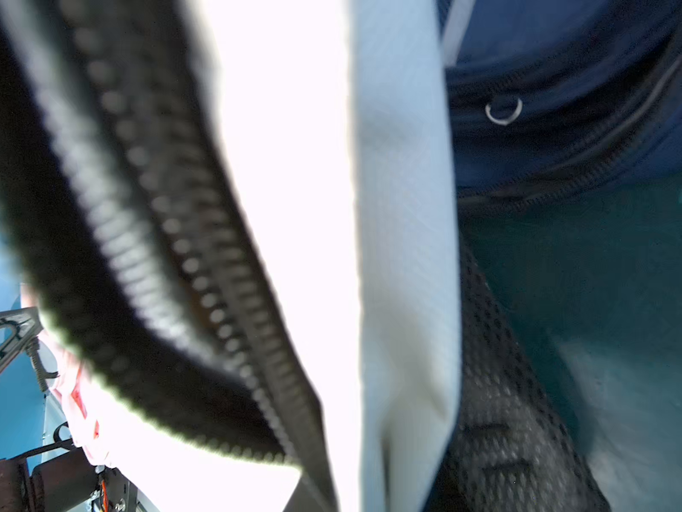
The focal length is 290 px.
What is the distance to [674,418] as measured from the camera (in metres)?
0.113

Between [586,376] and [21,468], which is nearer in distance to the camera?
[586,376]

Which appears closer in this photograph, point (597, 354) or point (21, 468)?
point (597, 354)

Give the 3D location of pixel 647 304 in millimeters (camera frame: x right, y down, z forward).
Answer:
(128, 19, 117)

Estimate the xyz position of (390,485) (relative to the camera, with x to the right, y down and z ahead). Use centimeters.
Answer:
(1.1, 4.6, 6.3)

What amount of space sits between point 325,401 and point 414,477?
0.090 ft

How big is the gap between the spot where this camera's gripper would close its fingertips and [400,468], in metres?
0.028

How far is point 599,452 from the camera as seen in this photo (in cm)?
12.6

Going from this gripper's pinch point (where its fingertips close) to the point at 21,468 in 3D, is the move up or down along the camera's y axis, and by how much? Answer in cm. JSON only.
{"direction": "down", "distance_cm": 19.2}

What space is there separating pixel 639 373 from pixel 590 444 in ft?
0.120

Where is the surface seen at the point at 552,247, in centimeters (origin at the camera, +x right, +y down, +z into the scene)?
(10.0, -0.4, 13.3)

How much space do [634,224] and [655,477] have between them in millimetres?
97

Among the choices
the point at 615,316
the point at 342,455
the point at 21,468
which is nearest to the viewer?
the point at 342,455

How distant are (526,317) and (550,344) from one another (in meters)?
0.015

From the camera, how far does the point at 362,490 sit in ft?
0.222

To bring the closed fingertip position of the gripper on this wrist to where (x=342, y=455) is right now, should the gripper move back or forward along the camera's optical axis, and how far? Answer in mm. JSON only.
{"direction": "back", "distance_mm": 25}

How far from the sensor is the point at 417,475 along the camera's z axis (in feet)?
0.235

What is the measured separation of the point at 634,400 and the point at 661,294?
43mm

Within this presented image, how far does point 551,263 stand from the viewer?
5.27 inches

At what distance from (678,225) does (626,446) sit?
8.8 centimetres

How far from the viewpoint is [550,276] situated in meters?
0.134

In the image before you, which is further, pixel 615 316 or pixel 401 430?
pixel 615 316

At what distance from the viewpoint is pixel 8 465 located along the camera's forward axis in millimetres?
359

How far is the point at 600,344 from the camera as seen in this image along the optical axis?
12.5 centimetres

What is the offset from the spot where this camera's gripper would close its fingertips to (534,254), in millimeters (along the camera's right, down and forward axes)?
(91, -48, 41)

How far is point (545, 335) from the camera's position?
13.6 centimetres

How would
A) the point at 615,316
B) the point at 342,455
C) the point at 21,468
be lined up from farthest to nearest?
1. the point at 21,468
2. the point at 615,316
3. the point at 342,455
